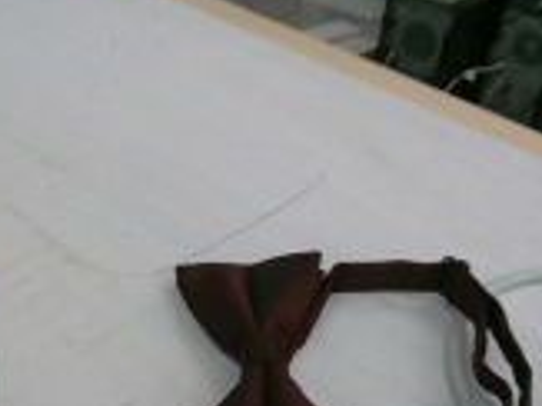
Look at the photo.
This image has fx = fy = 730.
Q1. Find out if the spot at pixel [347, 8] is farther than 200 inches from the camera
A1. no

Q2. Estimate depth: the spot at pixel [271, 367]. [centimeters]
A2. The spot at pixel [271, 367] sits about 22.6 centimeters away.

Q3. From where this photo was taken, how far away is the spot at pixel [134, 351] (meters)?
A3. About 0.250 meters.

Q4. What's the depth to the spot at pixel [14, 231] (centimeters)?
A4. That's 29.9 centimeters.

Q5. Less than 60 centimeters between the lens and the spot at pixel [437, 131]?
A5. yes

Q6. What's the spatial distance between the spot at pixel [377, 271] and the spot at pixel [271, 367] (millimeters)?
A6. About 78 millimeters apart.

